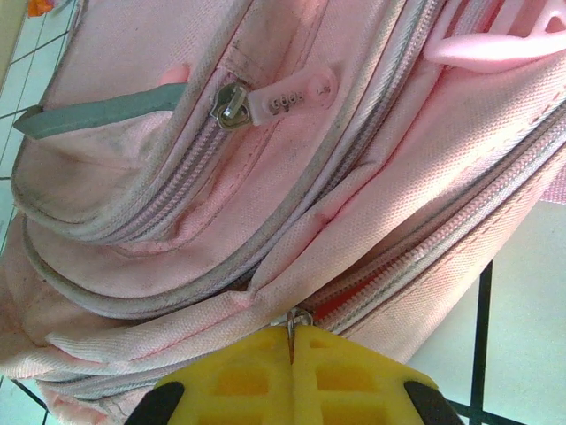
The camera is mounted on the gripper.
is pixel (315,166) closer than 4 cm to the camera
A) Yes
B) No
B) No
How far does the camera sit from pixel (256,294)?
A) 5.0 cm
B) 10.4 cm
B) 10.4 cm
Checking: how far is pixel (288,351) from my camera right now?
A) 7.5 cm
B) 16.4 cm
A) 7.5 cm
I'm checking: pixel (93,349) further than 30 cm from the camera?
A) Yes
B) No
B) No
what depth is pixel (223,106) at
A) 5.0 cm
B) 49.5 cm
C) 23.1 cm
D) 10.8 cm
D) 10.8 cm
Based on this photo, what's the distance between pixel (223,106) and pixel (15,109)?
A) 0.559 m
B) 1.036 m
A) 0.559 m
